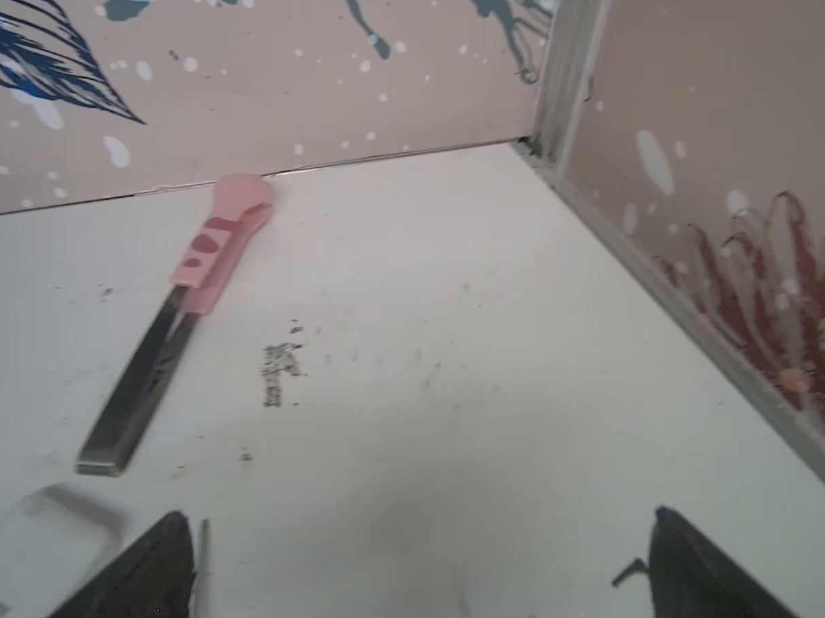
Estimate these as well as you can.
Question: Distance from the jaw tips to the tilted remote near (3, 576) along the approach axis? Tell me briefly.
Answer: Roughly 6.1 centimeters ahead of the tips.

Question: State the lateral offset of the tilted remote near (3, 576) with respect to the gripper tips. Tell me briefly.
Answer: Probably 17.8 centimeters left.

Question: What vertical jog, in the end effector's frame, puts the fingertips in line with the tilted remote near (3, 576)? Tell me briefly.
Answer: 11.1 centimeters down in the tool frame.

